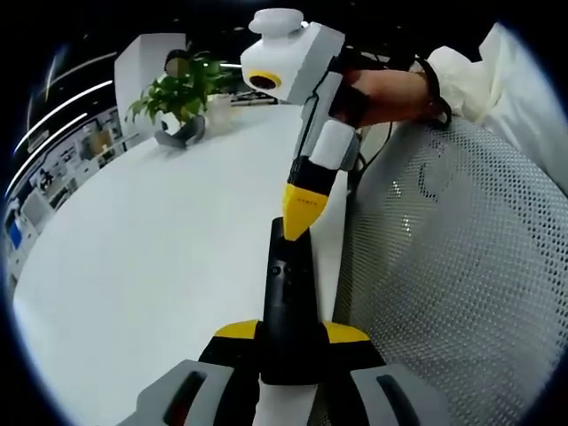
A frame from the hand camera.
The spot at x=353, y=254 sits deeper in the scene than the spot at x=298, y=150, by thirty-one millimetres.
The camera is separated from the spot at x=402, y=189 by one hundred fifty millimetres.
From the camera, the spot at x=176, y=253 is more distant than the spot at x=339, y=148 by sixty-six millimetres.
